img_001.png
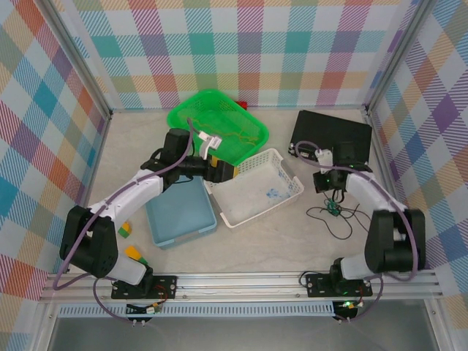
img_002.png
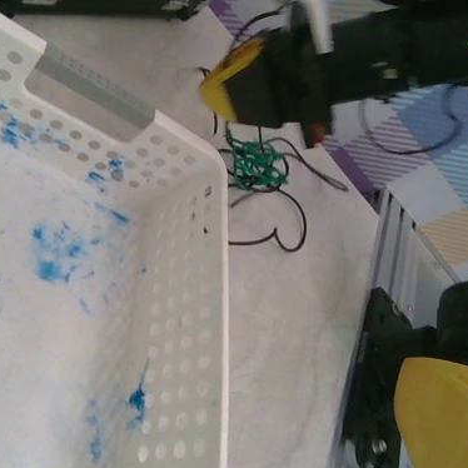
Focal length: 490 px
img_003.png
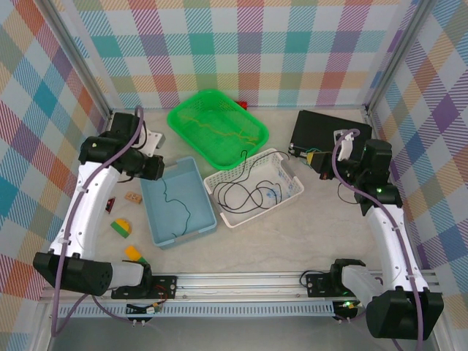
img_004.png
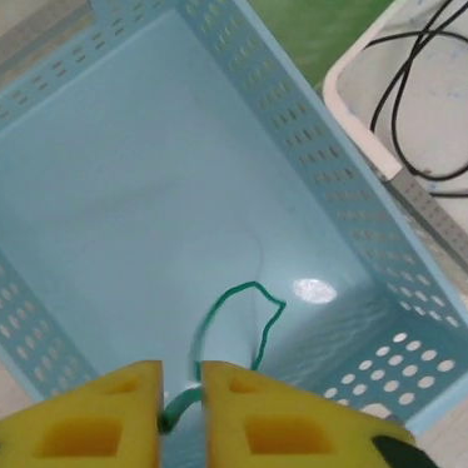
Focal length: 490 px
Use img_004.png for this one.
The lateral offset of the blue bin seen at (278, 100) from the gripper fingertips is 0.058 m to the right.
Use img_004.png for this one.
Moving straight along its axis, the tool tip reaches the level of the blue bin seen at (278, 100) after 0.216 m.
